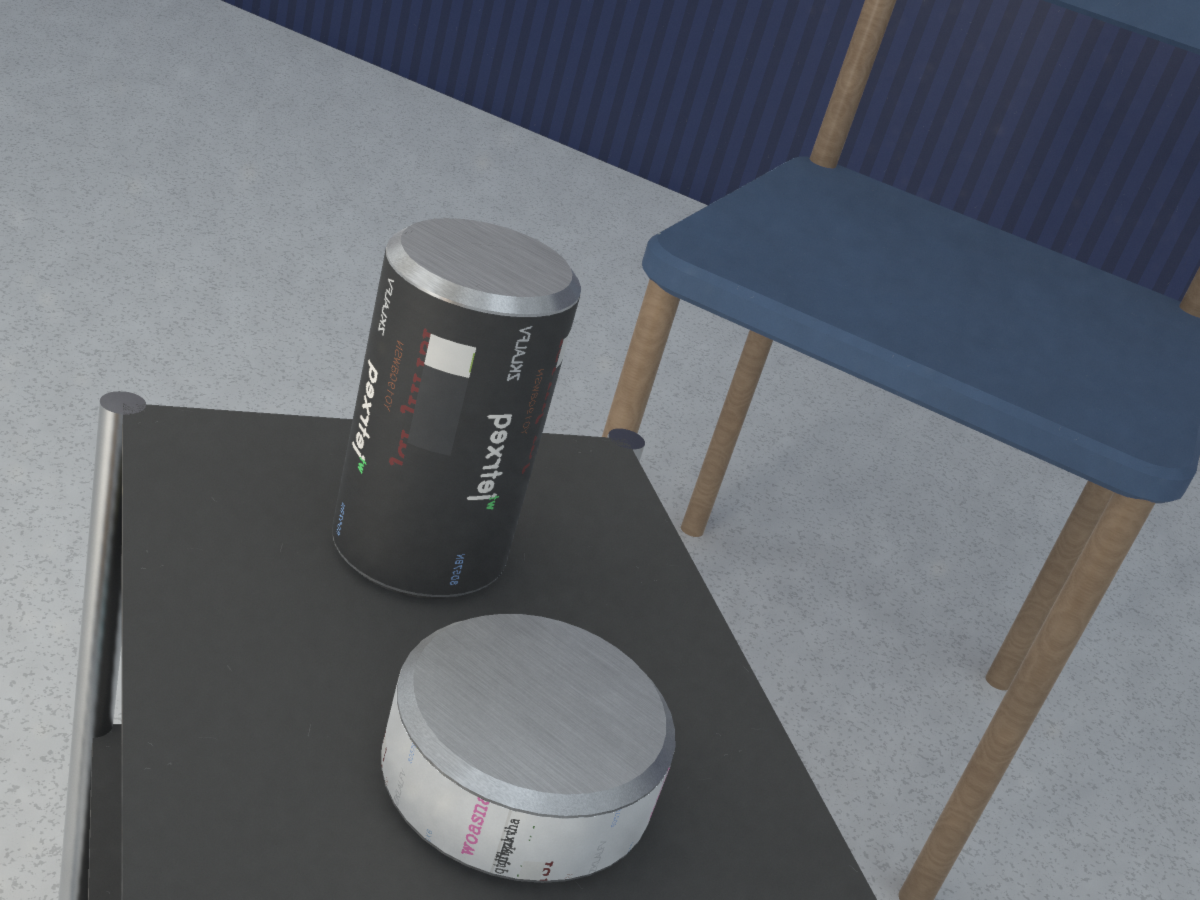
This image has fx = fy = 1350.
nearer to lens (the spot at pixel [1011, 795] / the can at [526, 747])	The can at [526, 747].
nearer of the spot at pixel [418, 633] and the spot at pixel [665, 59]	The spot at pixel [418, 633].
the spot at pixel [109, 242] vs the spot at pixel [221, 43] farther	The spot at pixel [221, 43].
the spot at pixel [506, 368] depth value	0.43 m.
